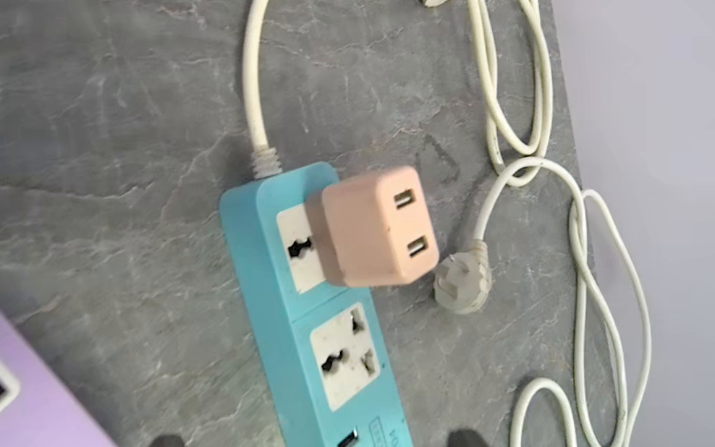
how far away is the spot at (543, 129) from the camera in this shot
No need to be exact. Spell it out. Forty-four centimetres.
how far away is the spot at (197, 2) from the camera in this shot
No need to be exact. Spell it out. Twenty-two centimetres.
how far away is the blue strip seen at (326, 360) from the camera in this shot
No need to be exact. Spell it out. Twenty-two centimetres.
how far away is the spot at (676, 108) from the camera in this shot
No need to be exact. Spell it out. Fifty-one centimetres.
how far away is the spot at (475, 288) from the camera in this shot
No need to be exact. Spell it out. Thirty centimetres.
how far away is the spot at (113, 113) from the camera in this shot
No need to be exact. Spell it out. Nineteen centimetres.
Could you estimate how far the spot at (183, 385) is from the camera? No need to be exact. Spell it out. Twenty centimetres.
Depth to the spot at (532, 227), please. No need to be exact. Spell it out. Forty-two centimetres.
